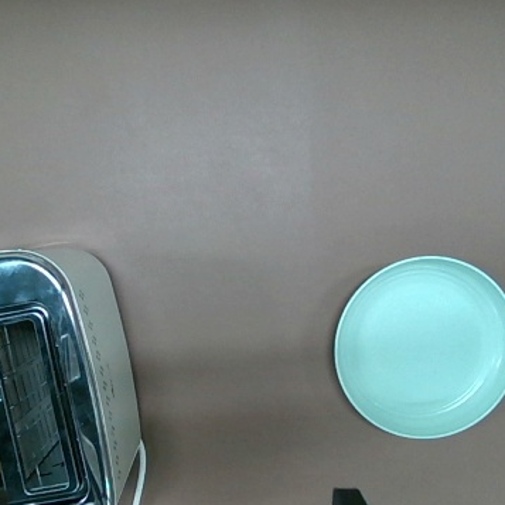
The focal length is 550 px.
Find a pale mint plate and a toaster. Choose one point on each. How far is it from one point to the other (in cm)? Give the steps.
Pale mint plate: pixel (426, 341), depth ≈ 60.1 cm
Toaster: pixel (37, 313), depth ≈ 42.5 cm
Difference in the image plane ≈ 37.5 cm
Depth difference = 60.1 − 42.5 = 17.6 cm
Total distance = √(difference in the image plane² + depth difference²) = √(37.5² + 17.6²) = 41.4 cm
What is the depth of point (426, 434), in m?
0.598
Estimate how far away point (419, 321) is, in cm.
59.9
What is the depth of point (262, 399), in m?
0.616
